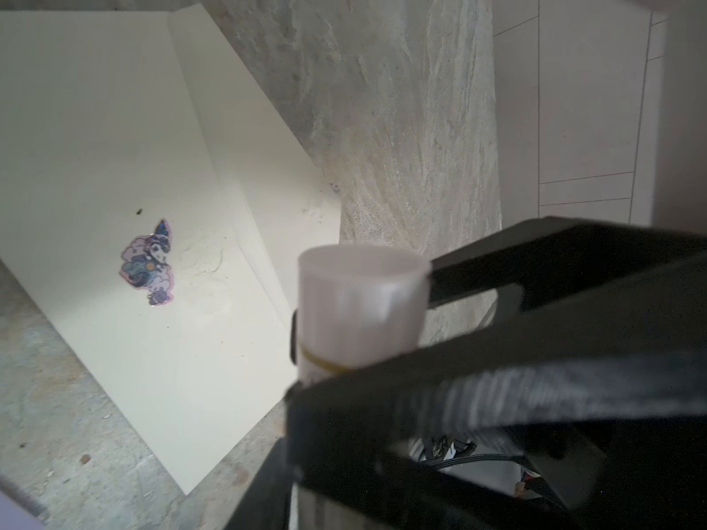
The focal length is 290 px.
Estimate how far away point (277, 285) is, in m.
0.210
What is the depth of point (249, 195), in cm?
19.0
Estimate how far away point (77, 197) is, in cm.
13.1
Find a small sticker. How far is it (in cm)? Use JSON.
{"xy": [149, 262], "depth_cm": 15.2}
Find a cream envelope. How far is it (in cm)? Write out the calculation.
Pixel: (106, 137)
Endpoints: (19, 281), (261, 90)
Apparent size = √((261 − 19)² + (281 − 90)²) = 308 px
Real size ≈ 15.7 cm
Depth = focal length × real size ÷ apparent size = 290 × 15.7 ÷ 308 = 14.8 cm
